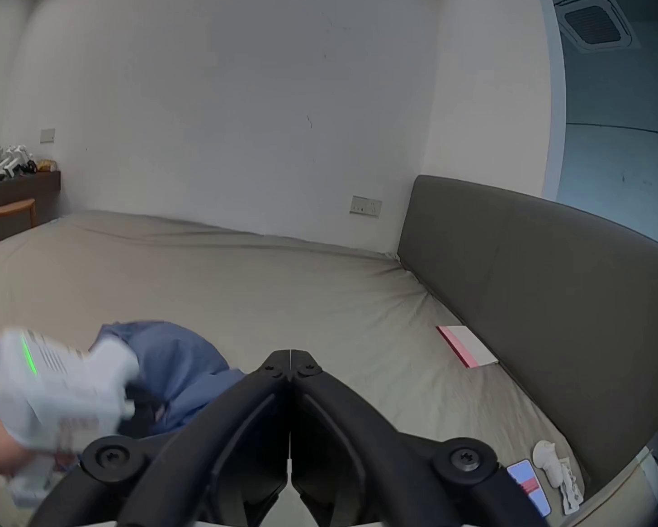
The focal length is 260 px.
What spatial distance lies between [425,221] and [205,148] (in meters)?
1.198

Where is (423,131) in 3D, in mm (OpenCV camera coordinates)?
(567, -743, 1300)

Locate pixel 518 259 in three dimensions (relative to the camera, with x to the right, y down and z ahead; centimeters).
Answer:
(59.4, -0.2, 67.1)

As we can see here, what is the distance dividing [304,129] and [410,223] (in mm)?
759

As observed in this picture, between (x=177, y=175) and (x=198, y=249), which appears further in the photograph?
(x=177, y=175)

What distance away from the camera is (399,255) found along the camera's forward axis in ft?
4.825

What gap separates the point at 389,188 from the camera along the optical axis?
1394 millimetres

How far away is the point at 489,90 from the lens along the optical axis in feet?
2.669

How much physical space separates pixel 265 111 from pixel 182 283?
0.954 metres

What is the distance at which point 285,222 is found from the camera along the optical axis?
1.373 m

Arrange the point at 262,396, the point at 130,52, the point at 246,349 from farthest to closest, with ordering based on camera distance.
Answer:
the point at 130,52, the point at 246,349, the point at 262,396

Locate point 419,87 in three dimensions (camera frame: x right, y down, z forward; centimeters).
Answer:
(56.3, -98.9, 119.8)

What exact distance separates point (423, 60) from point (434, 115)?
352mm

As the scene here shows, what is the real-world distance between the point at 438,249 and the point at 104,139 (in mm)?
1913

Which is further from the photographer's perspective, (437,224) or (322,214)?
(322,214)

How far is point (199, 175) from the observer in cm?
118.9

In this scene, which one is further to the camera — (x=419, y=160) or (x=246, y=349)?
(x=419, y=160)

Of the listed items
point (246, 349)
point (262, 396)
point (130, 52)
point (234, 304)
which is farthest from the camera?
point (130, 52)

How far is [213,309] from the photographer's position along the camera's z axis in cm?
65.9

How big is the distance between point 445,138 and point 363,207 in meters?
0.592

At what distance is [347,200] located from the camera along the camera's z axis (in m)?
1.385

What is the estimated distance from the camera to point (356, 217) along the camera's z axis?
1.432 m

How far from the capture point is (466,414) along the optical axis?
19.00 inches
